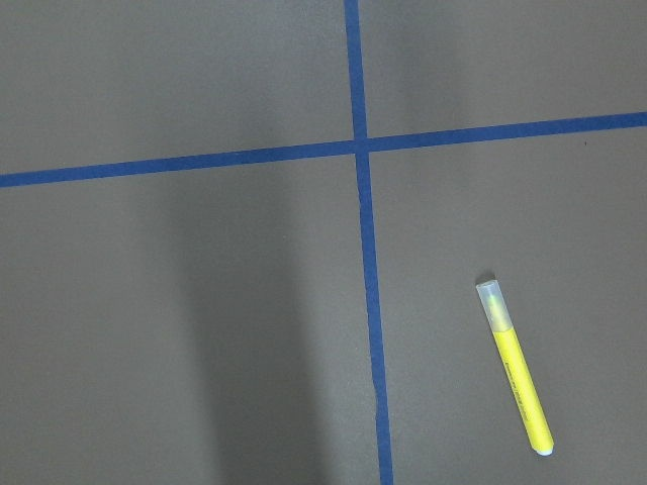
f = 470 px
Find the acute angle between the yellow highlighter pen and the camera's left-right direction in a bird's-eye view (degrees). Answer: approx. 70°
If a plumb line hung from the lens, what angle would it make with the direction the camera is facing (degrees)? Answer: approx. 6°
